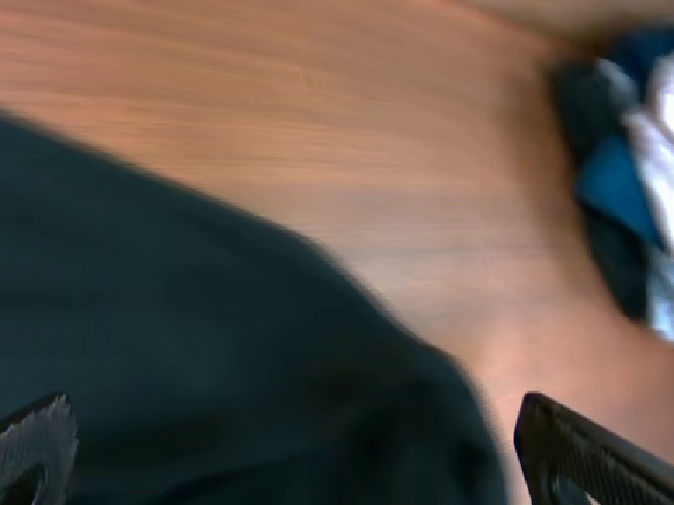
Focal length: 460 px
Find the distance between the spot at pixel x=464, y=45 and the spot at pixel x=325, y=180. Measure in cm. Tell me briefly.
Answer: Just about 21.7 centimeters.
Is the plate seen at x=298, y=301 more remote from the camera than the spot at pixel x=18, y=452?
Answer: The camera can't see the plate from here.
